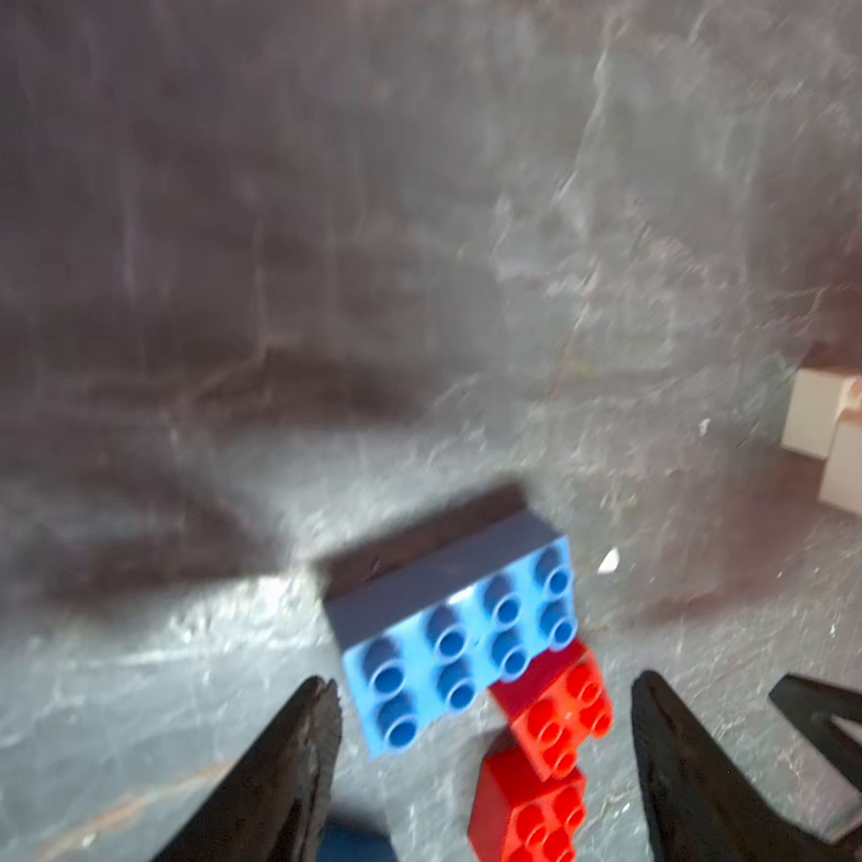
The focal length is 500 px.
The arm's lateral step to align the jaws with the long blue lego brick is 9 mm left.
The forward offset of the long blue lego brick from the gripper's fingertips along the gripper's axis is 21 mm.
